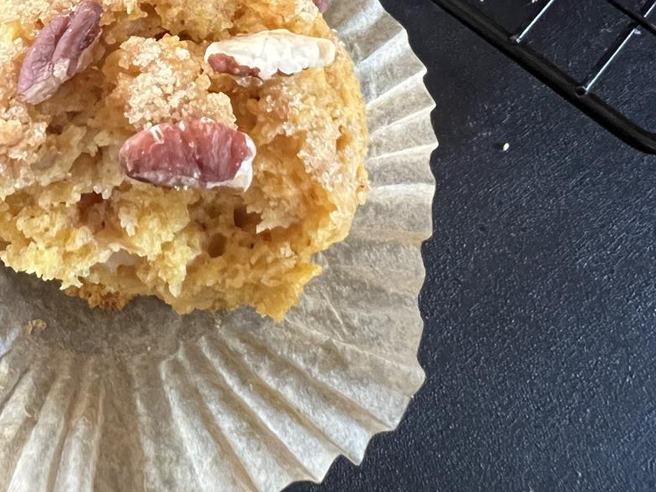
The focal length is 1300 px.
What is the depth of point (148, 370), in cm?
21.0
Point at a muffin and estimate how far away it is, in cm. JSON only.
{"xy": [148, 120], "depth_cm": 18.8}
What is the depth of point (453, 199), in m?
0.262
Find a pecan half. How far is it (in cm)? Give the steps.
Location: (190, 156)
Edges: (119, 154), (254, 157)
Size in pixels = √((254 - 119)² + (157 - 154)²) = 135 px
Real size ≈ 1.9 cm
Depth = focal length × real size / size in pixels = 1300 × 1.9 / 135 = 18.3 cm
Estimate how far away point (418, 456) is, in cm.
23.8
